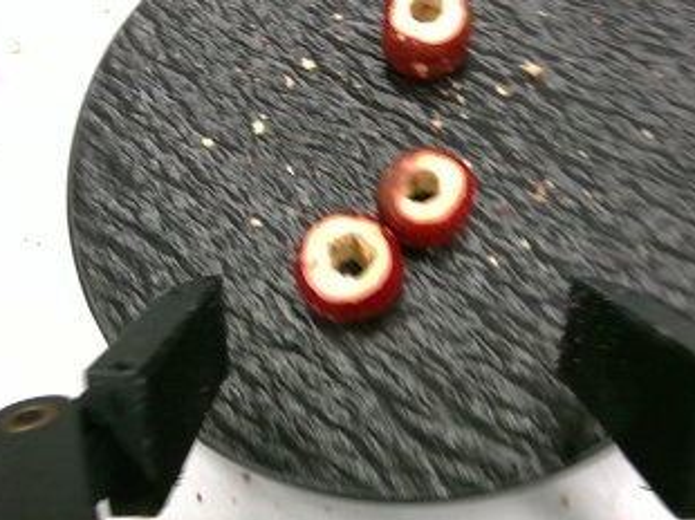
How much jaw opening does the red cored fruit at 350,265 require?
a) 2.8 cm
b) 13.6 cm
c) 4.8 cm
d) 8.1 cm
=> a) 2.8 cm
How far does the red cored fruit at 350,265 lie from the point of view of this shot?
a) 13.6 cm
b) 27.8 cm
c) 56.9 cm
=> a) 13.6 cm
